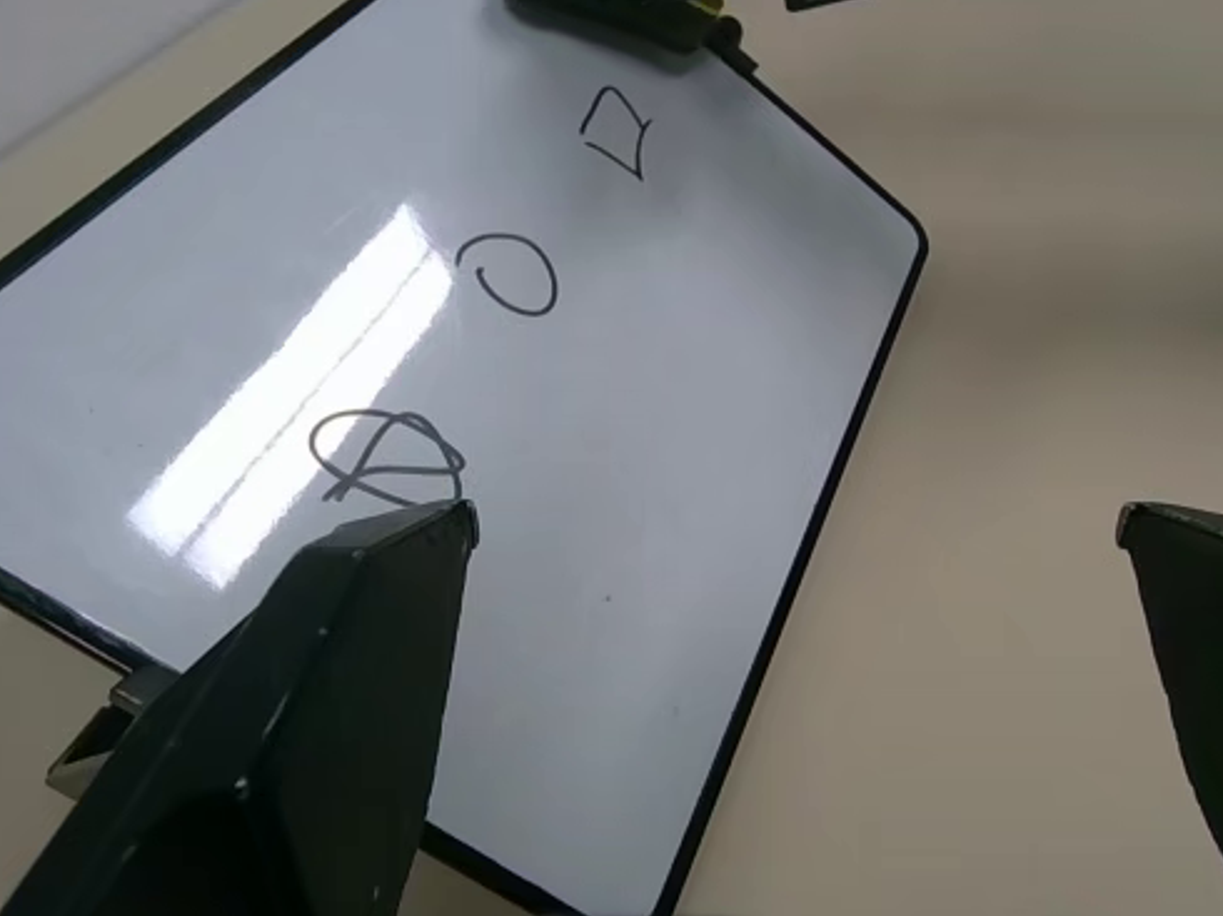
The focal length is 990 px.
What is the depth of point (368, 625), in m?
0.074
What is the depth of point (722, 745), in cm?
24.1
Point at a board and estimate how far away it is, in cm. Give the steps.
Position in the image: (525, 270)
Edges: (124, 172), (803, 567)
Size in pixels = sqrt((803 - 124)^2 + (567 - 172)^2) = 786 px
Real size: about 19.3 cm
Distance = focal length * real size / size in pixels = 990 * 19.3 / 786 = 24.3 cm
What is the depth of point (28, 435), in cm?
18.9
